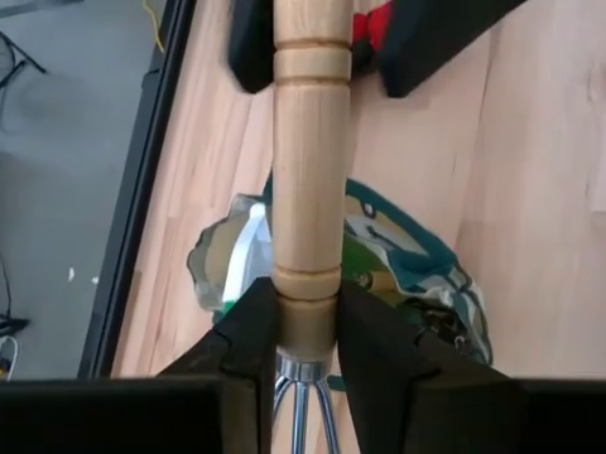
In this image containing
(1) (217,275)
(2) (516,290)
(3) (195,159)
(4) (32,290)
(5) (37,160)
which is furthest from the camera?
(5) (37,160)

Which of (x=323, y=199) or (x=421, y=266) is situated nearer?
(x=323, y=199)

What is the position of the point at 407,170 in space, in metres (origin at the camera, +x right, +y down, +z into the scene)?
(0.100, -0.054, 0.405)

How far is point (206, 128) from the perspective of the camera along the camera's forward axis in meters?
0.519

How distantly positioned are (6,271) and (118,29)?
1.334 m

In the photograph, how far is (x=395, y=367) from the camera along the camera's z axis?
2.51 inches

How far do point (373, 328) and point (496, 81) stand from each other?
38.0cm

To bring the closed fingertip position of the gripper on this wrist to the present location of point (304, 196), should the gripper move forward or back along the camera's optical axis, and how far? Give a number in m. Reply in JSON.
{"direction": "back", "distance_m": 0.018}

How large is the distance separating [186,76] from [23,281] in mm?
1872

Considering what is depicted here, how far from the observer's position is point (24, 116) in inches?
83.52

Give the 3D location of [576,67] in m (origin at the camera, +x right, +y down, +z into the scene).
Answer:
(0.229, -0.134, 0.362)

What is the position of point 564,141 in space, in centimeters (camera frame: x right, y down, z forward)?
(21.6, -7.1, 35.5)

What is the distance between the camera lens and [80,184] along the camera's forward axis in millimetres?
1847

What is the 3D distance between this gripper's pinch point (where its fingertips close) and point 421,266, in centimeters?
16.3

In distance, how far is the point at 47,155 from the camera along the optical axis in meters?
1.988

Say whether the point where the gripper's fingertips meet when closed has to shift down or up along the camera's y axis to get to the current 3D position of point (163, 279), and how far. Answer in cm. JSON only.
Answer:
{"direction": "down", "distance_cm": 4.6}

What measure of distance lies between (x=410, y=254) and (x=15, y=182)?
241.7 centimetres

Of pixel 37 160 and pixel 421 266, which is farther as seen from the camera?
pixel 37 160

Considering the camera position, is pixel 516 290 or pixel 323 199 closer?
pixel 323 199

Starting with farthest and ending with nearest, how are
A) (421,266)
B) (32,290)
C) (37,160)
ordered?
(37,160) > (32,290) > (421,266)

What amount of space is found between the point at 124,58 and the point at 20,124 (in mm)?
804

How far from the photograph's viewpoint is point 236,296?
0.804 feet

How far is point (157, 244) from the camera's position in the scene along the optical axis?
52.0 centimetres

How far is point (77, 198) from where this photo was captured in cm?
184.0

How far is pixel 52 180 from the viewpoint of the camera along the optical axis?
1.941 metres

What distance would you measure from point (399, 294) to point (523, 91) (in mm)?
246

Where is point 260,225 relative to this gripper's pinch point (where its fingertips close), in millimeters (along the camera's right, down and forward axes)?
(-31, -21, 171)
